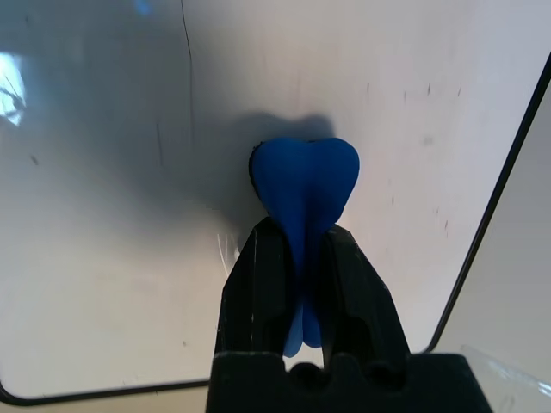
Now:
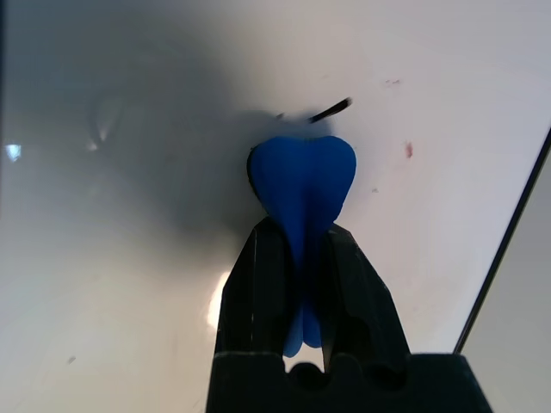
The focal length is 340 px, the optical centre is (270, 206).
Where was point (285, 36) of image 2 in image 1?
out of view
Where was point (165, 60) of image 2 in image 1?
out of view
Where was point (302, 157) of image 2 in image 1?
moved
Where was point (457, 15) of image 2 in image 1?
out of view
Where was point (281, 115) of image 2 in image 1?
moved
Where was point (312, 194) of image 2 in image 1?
moved
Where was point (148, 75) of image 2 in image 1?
out of view
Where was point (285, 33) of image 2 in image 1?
out of view
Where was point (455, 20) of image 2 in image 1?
out of view
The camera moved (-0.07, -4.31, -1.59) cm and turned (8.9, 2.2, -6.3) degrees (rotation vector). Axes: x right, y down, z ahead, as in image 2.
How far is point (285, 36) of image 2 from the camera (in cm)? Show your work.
In image 1: out of view, so can't triangulate
Estimated depth: about 11.3 cm
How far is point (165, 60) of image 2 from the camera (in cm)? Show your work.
In image 1: out of view, so can't triangulate
Estimated depth: about 10.7 cm
